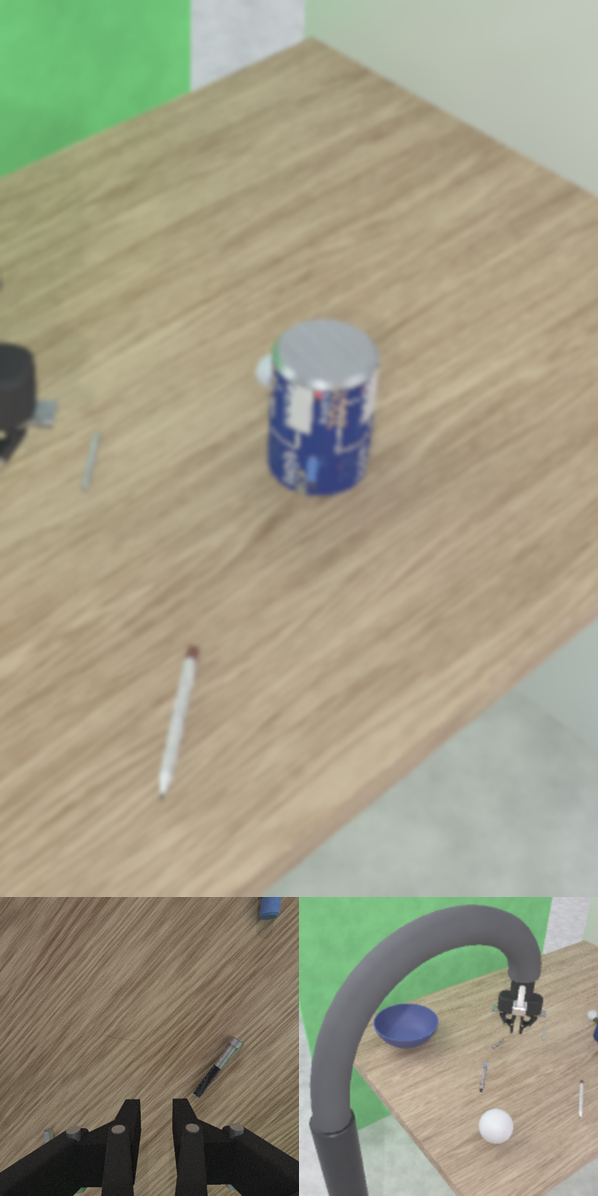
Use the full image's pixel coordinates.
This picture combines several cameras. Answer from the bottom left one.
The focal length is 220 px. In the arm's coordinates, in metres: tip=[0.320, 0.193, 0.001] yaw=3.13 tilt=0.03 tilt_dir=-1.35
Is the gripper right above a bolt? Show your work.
Bolt: at (218, 1065)
Where the gripper would land: (157, 1082)
Gap right in the picture ≈ 0.038 m
Gap up in the picture ≈ 0.013 m
Picture right, in the arm's axes = (cos(yaw), sin(yaw)) = (cos(3.13), sin(3.13)) = (-1.000, 0.012)
Picture up, in the arm's axes = (-sin(yaw), cos(yaw)) = (-0.012, -1.000)
Move = gap right * picture right + gap up * picture up = 0.038 * (-1.000, 0.012) + 0.013 * (-0.012, -1.000) = (-0.038, -0.013) m
Goal = tip + move = (0.320, 0.193) + (-0.038, -0.013) = (0.282, 0.180) m
Distance to move = sqrt((-0.038)^2 + (-0.013)^2) = 0.040 m
Lined up (within 0.02 m)? 0.040 >= 0.02, so no
